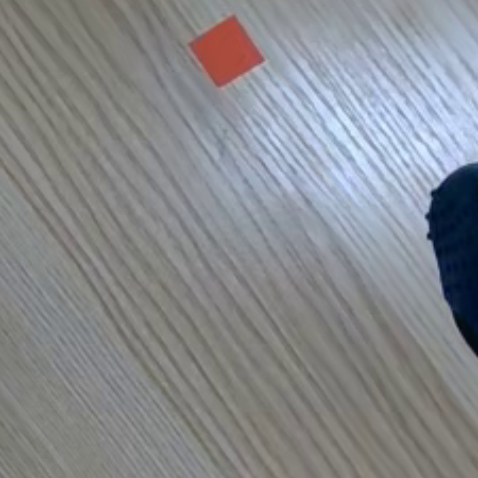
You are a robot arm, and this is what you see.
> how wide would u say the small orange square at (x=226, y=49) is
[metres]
0.021 metres.
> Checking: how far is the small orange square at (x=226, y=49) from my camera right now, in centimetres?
29.3 centimetres.
